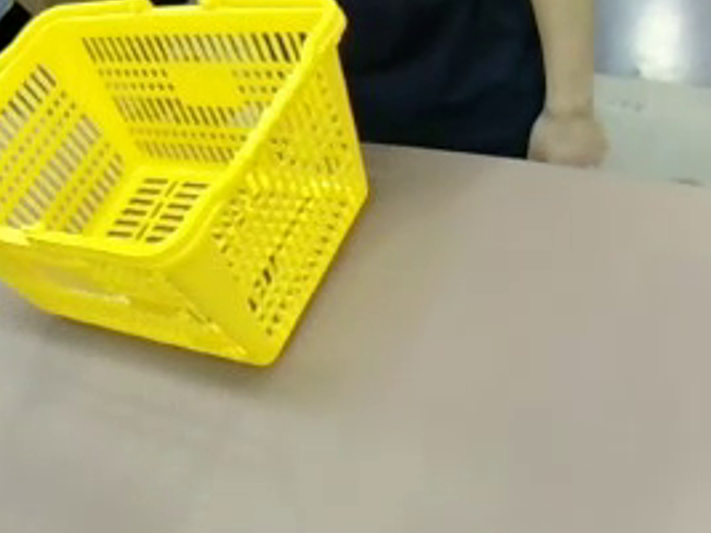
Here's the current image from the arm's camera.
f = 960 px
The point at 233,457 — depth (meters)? 0.710 m
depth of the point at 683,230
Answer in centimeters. 69.5 cm
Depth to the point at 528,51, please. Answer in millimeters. 989 mm
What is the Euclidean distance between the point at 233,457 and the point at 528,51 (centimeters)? 53.6 cm
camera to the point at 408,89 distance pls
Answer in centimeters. 99.7 cm
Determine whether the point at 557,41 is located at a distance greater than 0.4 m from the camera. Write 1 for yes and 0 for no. 1
